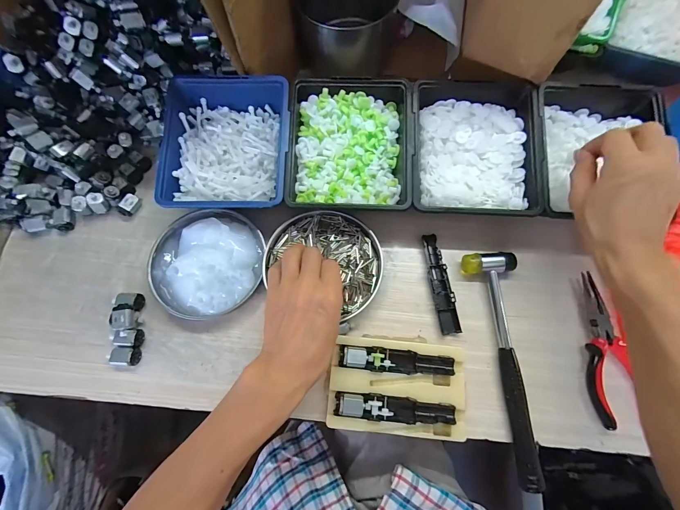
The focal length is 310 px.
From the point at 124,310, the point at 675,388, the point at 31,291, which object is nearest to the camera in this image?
the point at 675,388

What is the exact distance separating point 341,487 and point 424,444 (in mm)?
115

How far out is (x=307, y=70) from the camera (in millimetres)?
480

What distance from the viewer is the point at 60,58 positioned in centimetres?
37.1

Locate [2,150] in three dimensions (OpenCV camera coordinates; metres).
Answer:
(-0.430, -0.133, 0.393)

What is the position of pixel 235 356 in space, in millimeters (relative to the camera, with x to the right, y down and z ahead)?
(-115, 112, 341)

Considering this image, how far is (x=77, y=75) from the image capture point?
15.18 inches

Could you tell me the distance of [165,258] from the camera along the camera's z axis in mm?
371

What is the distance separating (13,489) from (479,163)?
619 mm

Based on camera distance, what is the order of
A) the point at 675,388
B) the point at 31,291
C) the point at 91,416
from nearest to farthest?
1. the point at 675,388
2. the point at 31,291
3. the point at 91,416

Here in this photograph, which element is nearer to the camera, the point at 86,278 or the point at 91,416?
the point at 86,278

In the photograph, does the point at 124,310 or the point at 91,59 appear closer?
the point at 124,310

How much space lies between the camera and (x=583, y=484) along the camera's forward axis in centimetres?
45.8

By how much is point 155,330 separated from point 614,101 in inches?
25.53

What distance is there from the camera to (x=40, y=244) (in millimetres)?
389

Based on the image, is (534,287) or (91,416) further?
(91,416)

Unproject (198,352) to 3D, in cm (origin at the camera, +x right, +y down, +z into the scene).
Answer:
(-16.0, 11.0, 34.8)

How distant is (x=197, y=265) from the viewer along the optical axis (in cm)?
34.7

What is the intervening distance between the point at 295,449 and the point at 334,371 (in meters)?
0.170

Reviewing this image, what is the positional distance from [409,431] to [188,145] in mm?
405

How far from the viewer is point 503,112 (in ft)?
1.236

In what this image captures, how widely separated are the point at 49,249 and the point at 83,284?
7.1 cm

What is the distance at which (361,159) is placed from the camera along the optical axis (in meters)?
0.382
